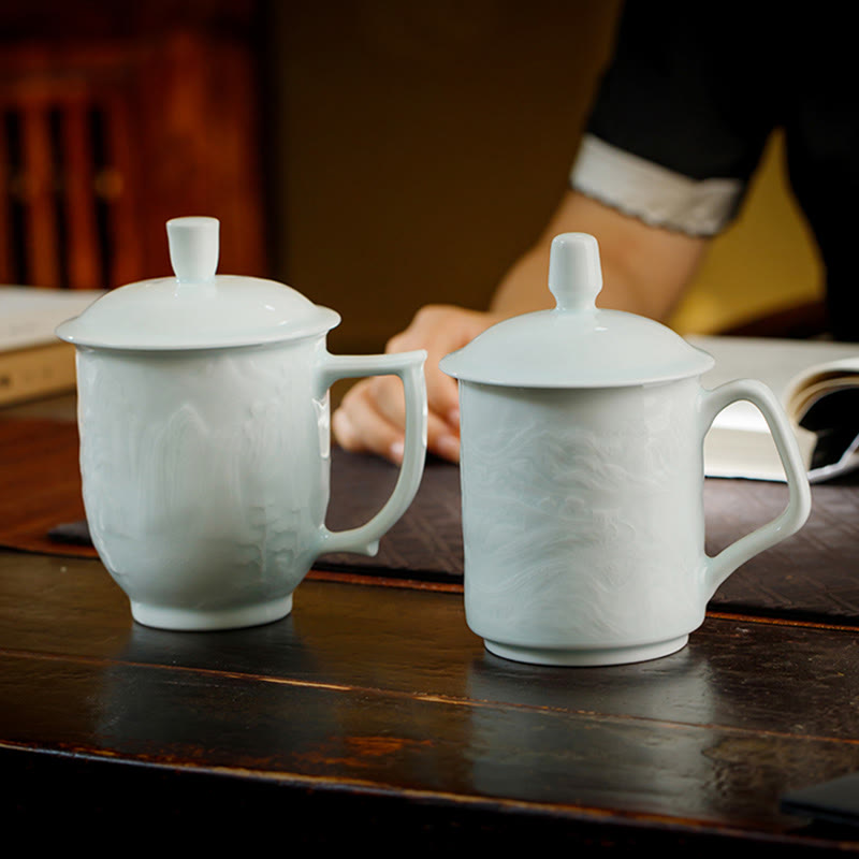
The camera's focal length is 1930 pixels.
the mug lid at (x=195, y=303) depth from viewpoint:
67.1 cm
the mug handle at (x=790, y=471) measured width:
3.7 cm
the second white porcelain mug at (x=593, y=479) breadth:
11.2 cm
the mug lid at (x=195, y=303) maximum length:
9.8 cm
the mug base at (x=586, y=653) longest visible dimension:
6.6 cm
